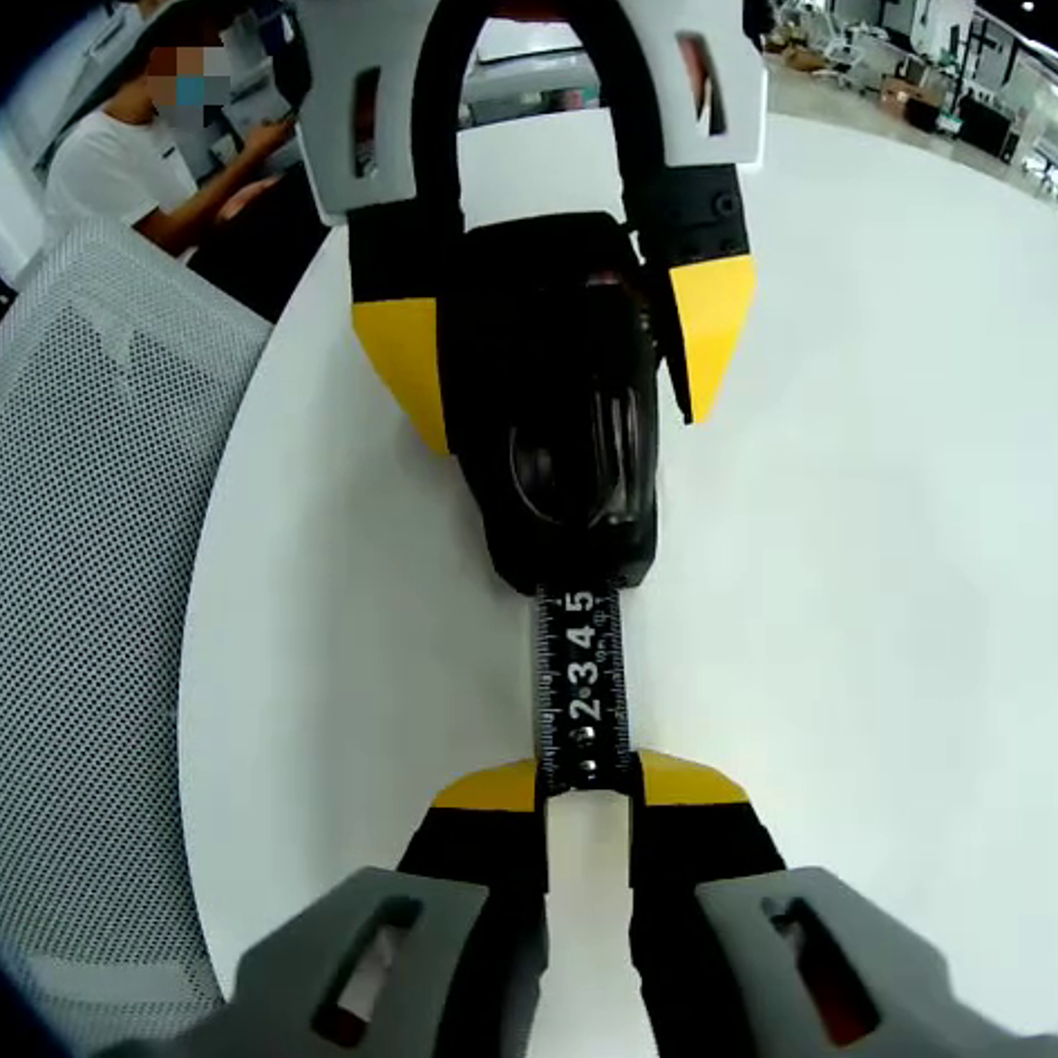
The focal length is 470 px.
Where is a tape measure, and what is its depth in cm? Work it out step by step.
Position in the image: (580, 690)
Edges: (538, 693), (625, 686)
Span in pixels = √((625 − 538)² + (693 − 686)²) = 87 px
Physical span ≈ 2.3 cm
Depth = focal length × physical span / span in pixels = 470 × 2.3 / 87 = 12.4 cm
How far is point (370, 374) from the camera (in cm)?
18.6
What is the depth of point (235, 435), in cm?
18.5
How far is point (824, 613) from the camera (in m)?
0.134
